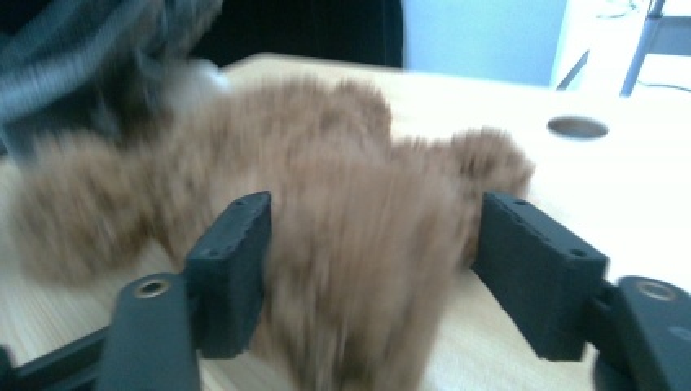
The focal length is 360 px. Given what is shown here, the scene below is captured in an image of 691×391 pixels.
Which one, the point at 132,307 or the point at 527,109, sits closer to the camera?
the point at 132,307

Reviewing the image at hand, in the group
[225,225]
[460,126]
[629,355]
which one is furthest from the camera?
[460,126]

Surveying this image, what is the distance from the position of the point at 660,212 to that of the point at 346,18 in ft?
4.52

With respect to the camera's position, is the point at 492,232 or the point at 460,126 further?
the point at 460,126

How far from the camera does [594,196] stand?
252 mm

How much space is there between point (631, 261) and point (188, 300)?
0.24 m

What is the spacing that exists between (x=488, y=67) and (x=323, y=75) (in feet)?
4.56

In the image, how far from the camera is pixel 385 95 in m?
0.45

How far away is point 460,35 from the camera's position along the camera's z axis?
162.8cm

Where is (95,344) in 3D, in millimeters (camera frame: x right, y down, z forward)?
(-42, 25, 59)

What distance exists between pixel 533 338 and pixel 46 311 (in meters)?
0.28

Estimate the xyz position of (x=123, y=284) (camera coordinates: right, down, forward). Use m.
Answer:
(-0.151, 0.061, 0.240)

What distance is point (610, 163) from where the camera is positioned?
11.07 inches

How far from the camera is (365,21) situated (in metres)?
1.39

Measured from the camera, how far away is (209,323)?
0.225ft

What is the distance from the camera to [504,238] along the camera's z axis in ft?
0.29

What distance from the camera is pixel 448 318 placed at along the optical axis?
192 mm
